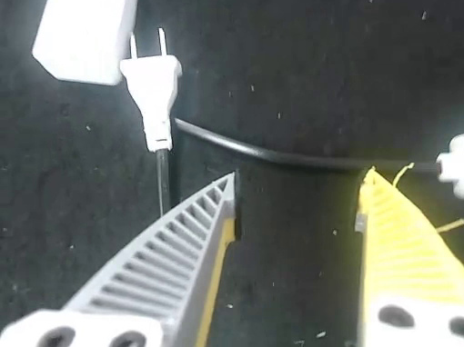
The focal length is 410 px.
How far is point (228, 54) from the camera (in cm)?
19.7
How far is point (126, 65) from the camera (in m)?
0.176
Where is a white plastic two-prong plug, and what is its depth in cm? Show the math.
Pixel: (152, 76)
Edge pixels: (133, 98), (176, 83)
Span in the image = sqrt((176 - 133)^2 + (98 - 83)^2) = 46 px
Physical span ≈ 1.8 cm
Distance = focal length * physical span / span in the image = 410 * 1.8 / 46 = 16.0 cm
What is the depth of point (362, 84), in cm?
19.6
